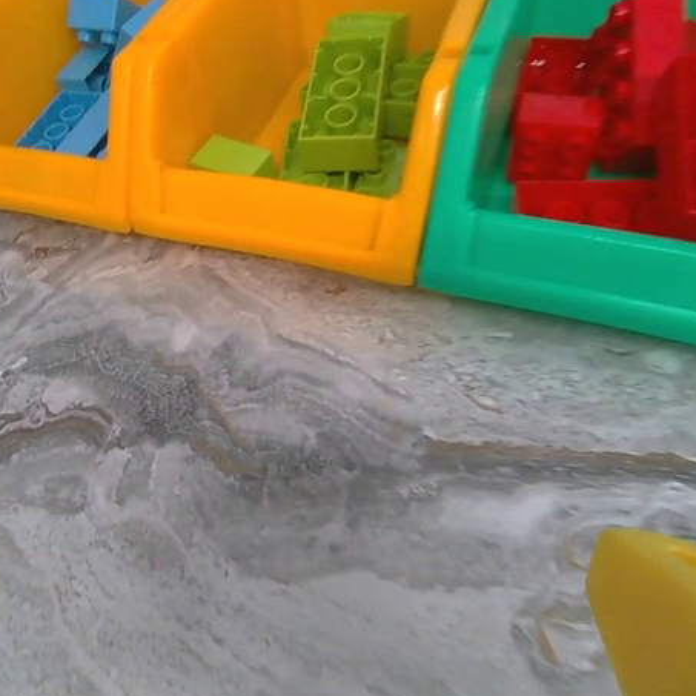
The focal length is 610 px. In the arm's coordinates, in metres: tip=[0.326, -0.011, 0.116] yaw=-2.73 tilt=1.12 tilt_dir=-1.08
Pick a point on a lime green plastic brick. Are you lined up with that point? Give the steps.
Lime green plastic brick: at (220, 155)
Going straight down, the gripper lands at: (344, 675)
Offset right in the picture ≈ -0.037 m
Offset up in the picture ≈ 0.191 m
Picture right, in the arm's axes = (cos(yaw), sin(yaw)) = (cos(-2.73), sin(-2.73)) = (-0.916, -0.400)
Picture up, in the arm's axes = (-sin(yaw), cos(yaw)) = (0.400, -0.916)
Move = offset right × picture right + offset up × picture up = -0.037 × (-0.916, -0.400) + 0.191 × (0.400, -0.916) = (0.110, -0.160) m
Target = tip + move = (0.326, -0.011) + (0.110, -0.160) = (0.436, -0.171) m
Length of the move = √(0.110² + (-0.160)²) = 0.194 m
Lined up (within 0.02 m)? 0.194 ≥ 0.02, so no
